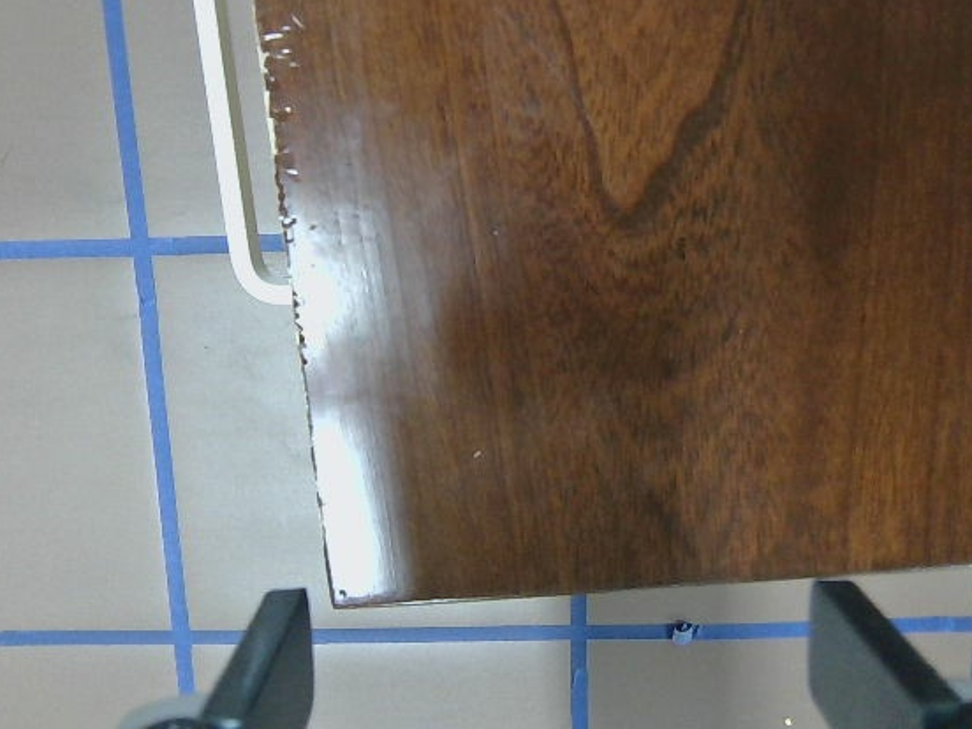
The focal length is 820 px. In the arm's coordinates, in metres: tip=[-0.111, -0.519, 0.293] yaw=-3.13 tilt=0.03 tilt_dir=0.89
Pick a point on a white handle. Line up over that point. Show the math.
White handle: at (222, 94)
Where the gripper would land: (539, 456)
Error right in the image ≈ -0.107 m
Error up in the image ≈ 0.117 m
Image right, in the arm's axes = (cos(yaw), sin(yaw)) = (cos(-3.13), sin(-3.13)) = (-1.000, -0.012)
Image up, in the arm's axes = (-sin(yaw), cos(yaw)) = (0.012, -1.000)
Move = error right * image right + error up * image up = -0.107 * (-1.000, -0.012) + 0.117 * (0.012, -1.000) = (0.108, -0.116) m
Goal = tip + move = (-0.111, -0.519) + (0.108, -0.116) = (-0.003, -0.635) m
Length of the move = sqrt(0.108^2 + (-0.116)^2) = 0.158 m
Already lined up (within 0.02 m)? 0.158 >= 0.02, so no
